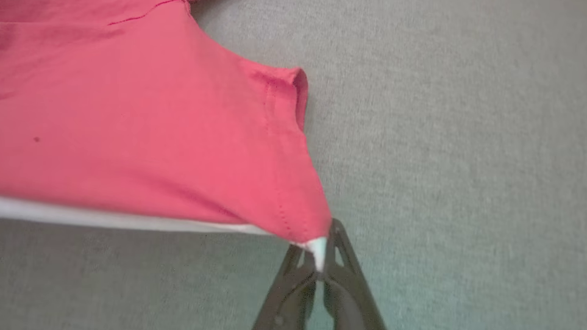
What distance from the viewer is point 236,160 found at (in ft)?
0.476

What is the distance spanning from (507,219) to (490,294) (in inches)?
1.75

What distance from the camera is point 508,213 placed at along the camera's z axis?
16.1 centimetres

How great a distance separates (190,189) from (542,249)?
0.190 metres

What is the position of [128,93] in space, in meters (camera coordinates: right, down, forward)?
(-0.091, -0.039, 0.179)

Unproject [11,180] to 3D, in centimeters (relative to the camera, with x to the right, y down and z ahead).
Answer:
(-13.3, 0.8, 14.7)

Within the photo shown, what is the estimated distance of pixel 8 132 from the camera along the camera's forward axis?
0.164 meters

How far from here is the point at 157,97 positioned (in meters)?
0.174

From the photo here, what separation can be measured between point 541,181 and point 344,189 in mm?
122

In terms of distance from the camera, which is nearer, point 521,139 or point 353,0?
point 521,139

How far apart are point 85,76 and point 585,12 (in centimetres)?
41.0

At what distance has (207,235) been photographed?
0.158 meters

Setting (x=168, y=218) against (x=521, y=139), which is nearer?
(x=168, y=218)

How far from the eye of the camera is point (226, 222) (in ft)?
0.441

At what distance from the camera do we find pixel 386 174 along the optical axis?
0.172 meters

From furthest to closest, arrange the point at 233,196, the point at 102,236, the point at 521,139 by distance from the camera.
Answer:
the point at 521,139, the point at 102,236, the point at 233,196

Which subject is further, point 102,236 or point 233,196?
point 102,236

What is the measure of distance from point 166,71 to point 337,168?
0.111 meters

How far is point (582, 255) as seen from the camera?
150 mm

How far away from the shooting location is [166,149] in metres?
0.156

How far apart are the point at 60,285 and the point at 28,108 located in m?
0.098

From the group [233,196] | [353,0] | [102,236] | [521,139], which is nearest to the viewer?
[233,196]

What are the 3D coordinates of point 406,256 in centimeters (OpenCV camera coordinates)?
(6.0, 4.8, 15.1)
